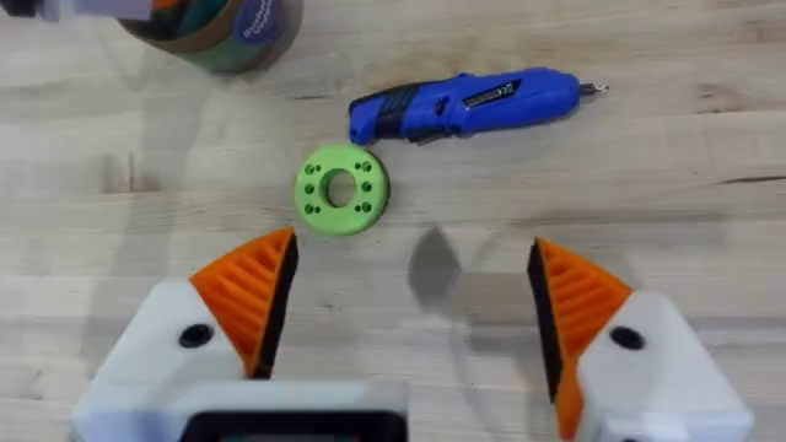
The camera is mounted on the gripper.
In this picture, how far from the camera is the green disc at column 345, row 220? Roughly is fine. 0.42 m
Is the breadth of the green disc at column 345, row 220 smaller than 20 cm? yep
